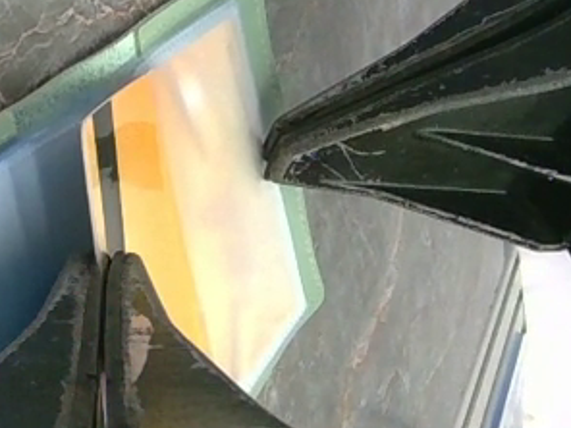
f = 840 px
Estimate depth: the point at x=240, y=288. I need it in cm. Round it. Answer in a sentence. The point at x=240, y=288 appears at a camera distance of 21 cm.
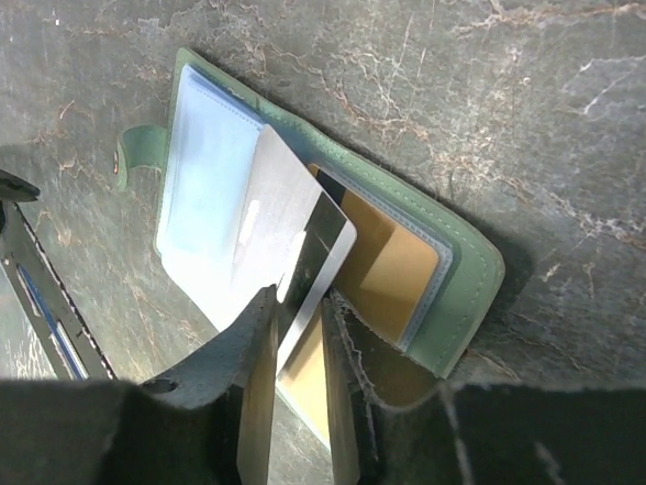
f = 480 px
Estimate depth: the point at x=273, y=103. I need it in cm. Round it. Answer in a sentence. The point at x=273, y=103 appears at a camera distance of 17 cm.
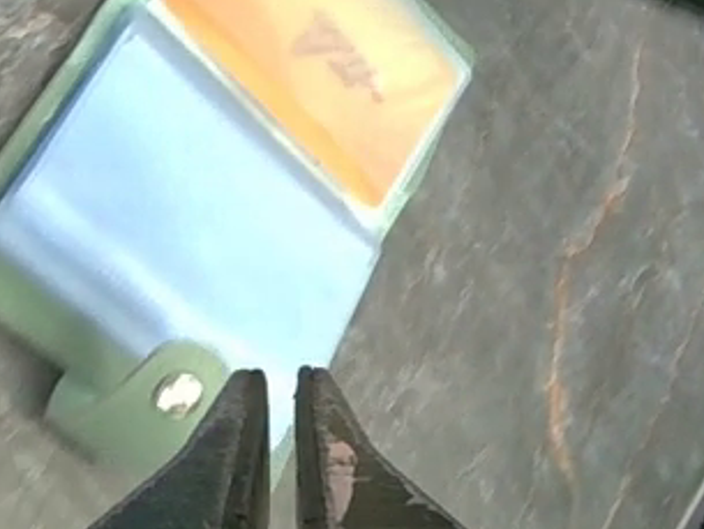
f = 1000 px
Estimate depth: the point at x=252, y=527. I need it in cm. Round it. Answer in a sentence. The point at x=252, y=527 appears at a camera distance of 9 cm.
